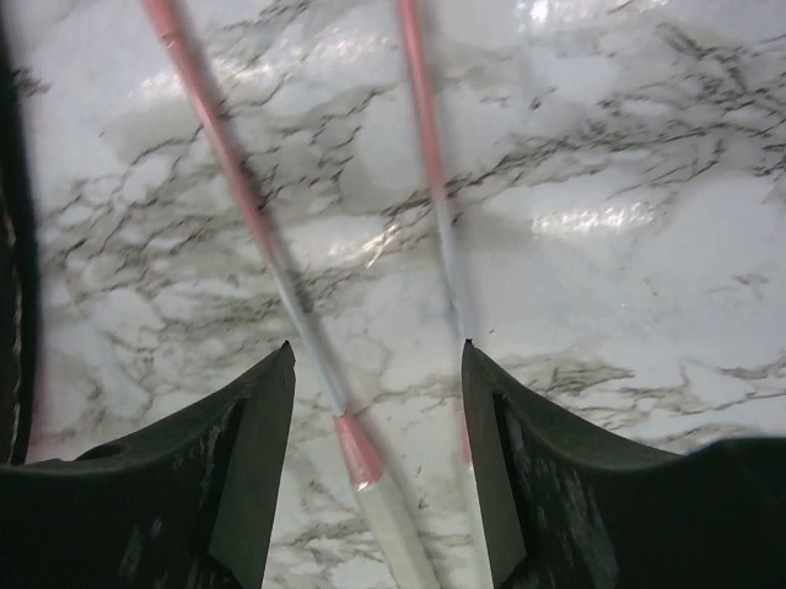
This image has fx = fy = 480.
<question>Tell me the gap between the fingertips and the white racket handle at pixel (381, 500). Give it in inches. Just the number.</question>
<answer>6.4</answer>
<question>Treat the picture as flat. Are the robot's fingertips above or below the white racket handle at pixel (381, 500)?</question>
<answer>above</answer>
